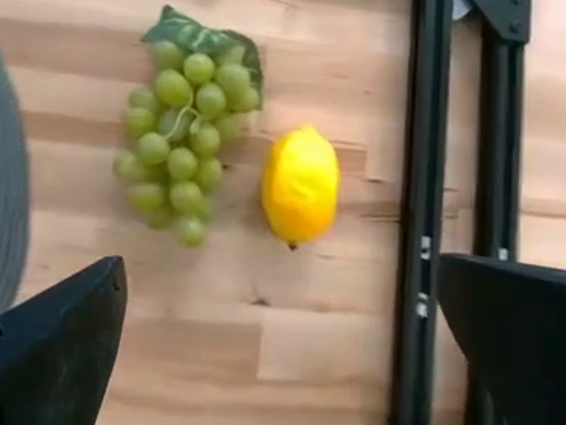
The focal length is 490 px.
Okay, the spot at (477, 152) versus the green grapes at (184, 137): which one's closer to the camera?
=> The nearer one is the green grapes at (184, 137).
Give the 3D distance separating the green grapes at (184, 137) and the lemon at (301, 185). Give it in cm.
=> 7.1 centimetres
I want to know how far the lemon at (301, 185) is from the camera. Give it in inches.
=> Depth: 11.1 inches.
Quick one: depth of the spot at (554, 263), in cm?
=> About 36.2 centimetres.
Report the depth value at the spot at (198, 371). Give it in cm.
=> The spot at (198, 371) sits about 30.7 centimetres away.
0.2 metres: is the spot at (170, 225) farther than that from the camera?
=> yep
